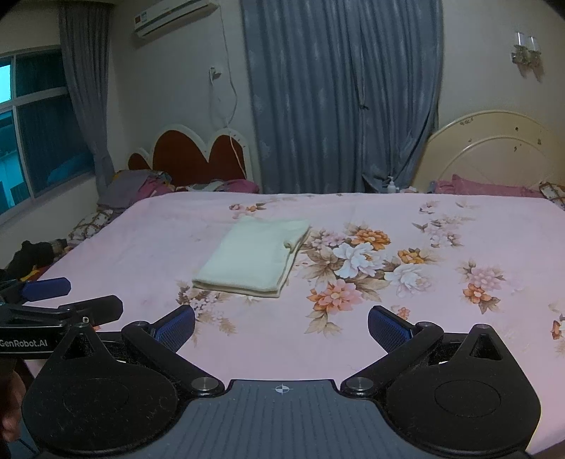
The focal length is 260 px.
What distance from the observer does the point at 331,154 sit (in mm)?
1811

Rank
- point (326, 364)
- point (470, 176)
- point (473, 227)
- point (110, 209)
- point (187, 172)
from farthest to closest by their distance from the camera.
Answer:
1. point (187, 172)
2. point (110, 209)
3. point (470, 176)
4. point (473, 227)
5. point (326, 364)

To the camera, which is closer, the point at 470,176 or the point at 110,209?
the point at 470,176

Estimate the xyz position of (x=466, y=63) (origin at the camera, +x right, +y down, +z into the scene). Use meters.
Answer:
(1.308, -1.289, 1.184)

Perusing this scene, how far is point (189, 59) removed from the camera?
1.730 meters

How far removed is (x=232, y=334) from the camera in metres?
0.397

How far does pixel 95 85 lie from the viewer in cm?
169.0

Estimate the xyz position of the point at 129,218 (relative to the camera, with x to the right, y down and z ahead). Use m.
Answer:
(-0.577, -0.096, 0.859)

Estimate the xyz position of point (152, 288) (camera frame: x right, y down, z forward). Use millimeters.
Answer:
(-290, 98, 525)

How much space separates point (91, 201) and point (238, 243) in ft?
7.175

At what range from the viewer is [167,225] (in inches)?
31.05

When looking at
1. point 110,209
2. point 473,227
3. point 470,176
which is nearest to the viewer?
point 473,227

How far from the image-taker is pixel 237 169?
2060 millimetres

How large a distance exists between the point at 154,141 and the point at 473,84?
2.768 m

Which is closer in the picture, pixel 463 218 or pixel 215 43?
pixel 463 218

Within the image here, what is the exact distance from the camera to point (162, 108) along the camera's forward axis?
200.3 centimetres

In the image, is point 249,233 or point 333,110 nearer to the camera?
point 249,233

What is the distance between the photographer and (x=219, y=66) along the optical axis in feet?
5.657

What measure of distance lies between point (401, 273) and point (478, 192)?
155.4 cm

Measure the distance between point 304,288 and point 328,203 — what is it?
41.7 cm

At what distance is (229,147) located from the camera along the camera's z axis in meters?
1.995

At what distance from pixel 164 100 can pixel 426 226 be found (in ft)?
7.724

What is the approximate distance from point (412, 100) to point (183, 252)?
5.711 feet
